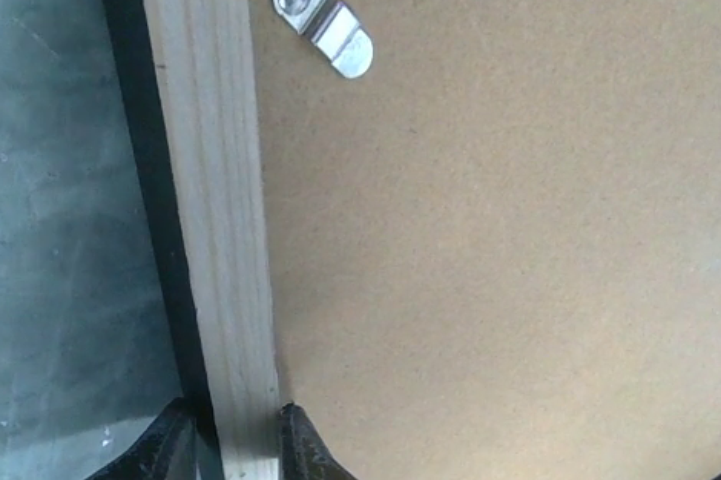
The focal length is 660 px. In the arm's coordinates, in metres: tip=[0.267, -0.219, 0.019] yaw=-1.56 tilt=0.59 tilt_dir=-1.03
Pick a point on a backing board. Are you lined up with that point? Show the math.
Backing board: at (540, 272)
Going straight down, the gripper lands at: (241, 414)
Gap right in the picture ≈ 0.099 m
Gap up in the picture ≈ 0.008 m
Picture right, in the arm's axes = (cos(yaw), sin(yaw)) = (cos(-1.56), sin(-1.56)) = (0.011, -1.000)
Picture up, in the arm's axes = (-sin(yaw), cos(yaw)) = (1.000, 0.011)
Move = gap right × picture right + gap up × picture up = 0.099 × (0.011, -1.000) + 0.008 × (1.000, 0.011) = (0.009, -0.099) m
New position = tip + move = (0.267, -0.219) + (0.009, -0.099) = (0.276, -0.318) m
Length of the move = √(0.009² + (-0.099)²) = 0.099 m
Lined up (within 0.02 m)? 0.099 ≥ 0.02, so no
